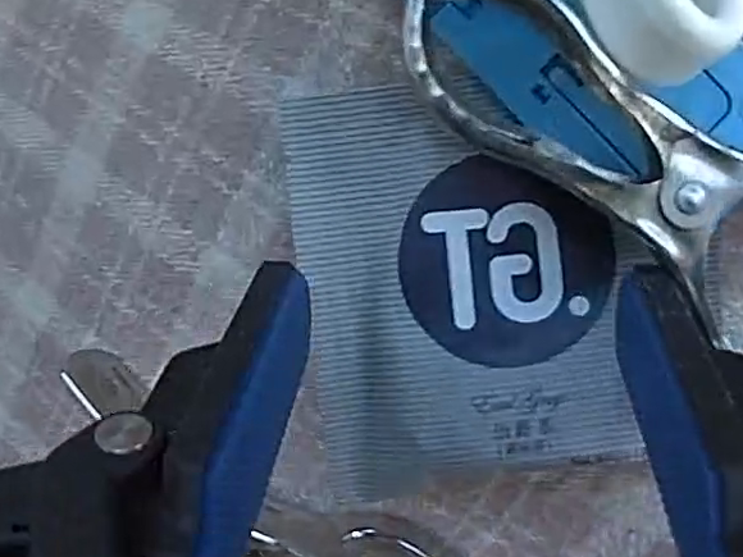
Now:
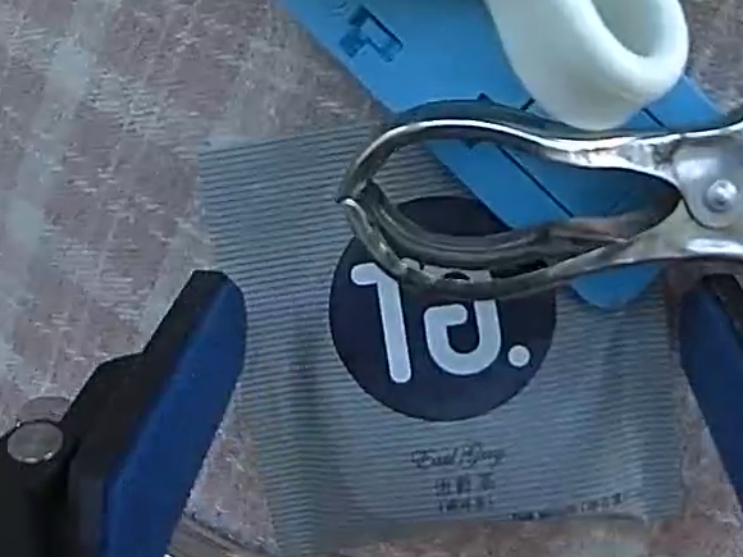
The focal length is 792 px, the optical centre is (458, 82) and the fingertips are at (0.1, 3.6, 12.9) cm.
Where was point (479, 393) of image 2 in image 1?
[540, 340]
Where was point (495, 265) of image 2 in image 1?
[559, 216]
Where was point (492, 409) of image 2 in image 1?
[552, 356]
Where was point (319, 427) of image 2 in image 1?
[384, 372]
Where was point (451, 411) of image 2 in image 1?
[513, 358]
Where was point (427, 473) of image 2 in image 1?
[487, 417]
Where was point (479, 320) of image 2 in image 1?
[543, 270]
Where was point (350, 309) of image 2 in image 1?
[419, 257]
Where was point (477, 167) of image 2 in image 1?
[549, 120]
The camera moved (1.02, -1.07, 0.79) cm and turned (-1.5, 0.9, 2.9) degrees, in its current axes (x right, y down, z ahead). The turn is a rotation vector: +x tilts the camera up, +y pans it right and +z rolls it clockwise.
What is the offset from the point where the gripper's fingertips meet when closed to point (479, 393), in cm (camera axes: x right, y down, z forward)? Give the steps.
Match in image 1: (540, 340)
Lens distortion: too large to triangulate
Depth ≈ 12.0 cm
Right of the camera ≈ 0.3 cm
Down from the camera ≈ 5.0 cm
From the fingertips = (right, down, depth) - fingertips = (0.3, 5.0, 12.0) - (0.1, 3.6, 12.9) = (0.2, 1.4, -0.9) cm
Between the fingers? maybe
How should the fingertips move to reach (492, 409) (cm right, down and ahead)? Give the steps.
Match in image 1: (552, 356)
Lens distortion: too large to triangulate
Depth ≈ 11.9 cm
Right of the camera ≈ 0.5 cm
Down from the camera ≈ 5.2 cm
From the fingertips = (right, down, depth) - fingertips = (0.5, 5.2, 11.9) - (0.1, 3.6, 12.9) = (0.4, 1.6, -1.0) cm
Between the fingers? maybe
